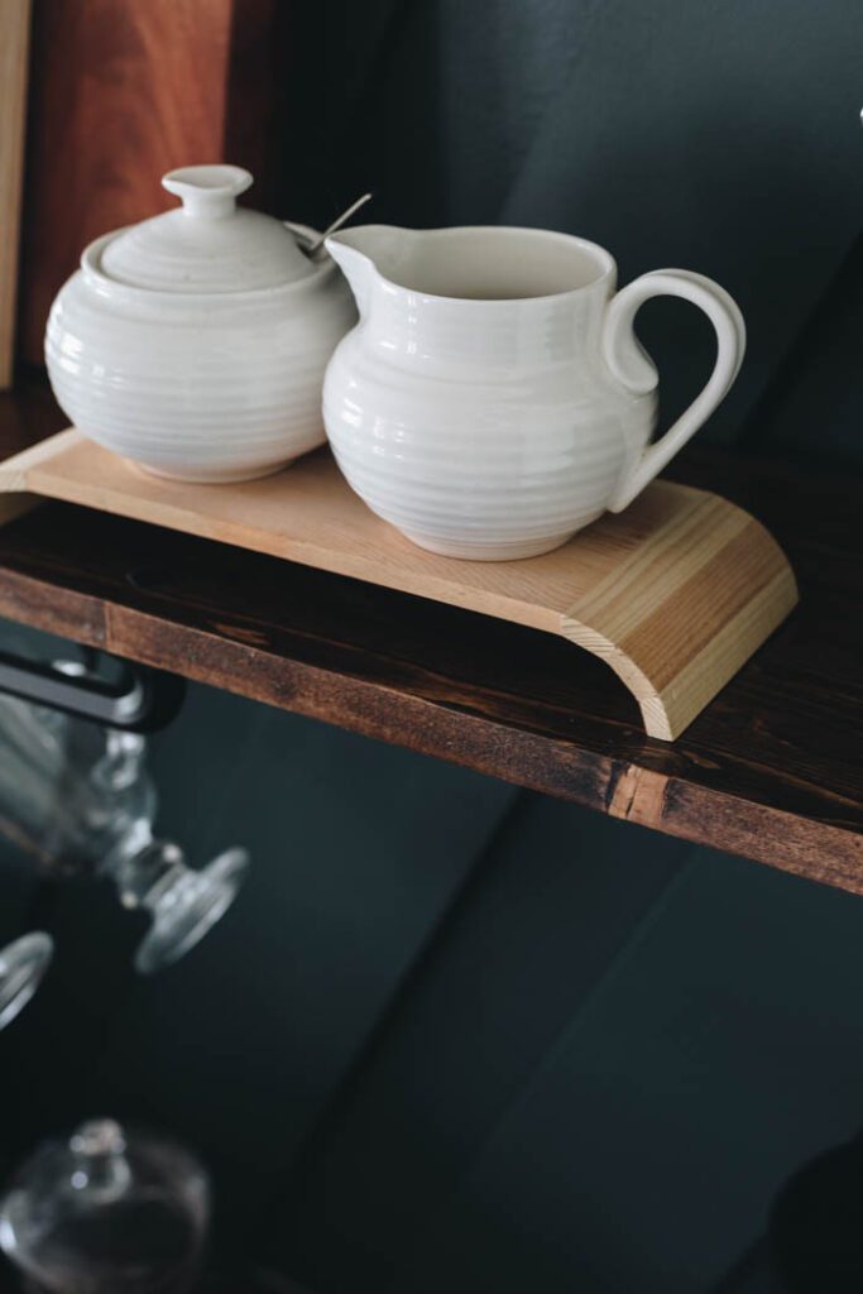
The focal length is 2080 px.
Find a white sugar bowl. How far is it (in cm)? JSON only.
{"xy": [201, 336], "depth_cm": 64.5}
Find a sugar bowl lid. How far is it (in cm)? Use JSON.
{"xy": [206, 240], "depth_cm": 65.8}
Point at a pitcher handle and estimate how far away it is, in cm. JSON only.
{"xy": [646, 373], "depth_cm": 62.9}
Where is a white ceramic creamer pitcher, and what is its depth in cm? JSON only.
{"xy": [502, 384], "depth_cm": 60.8}
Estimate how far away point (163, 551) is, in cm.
70.0
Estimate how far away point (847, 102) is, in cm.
68.1
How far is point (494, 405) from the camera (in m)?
0.61
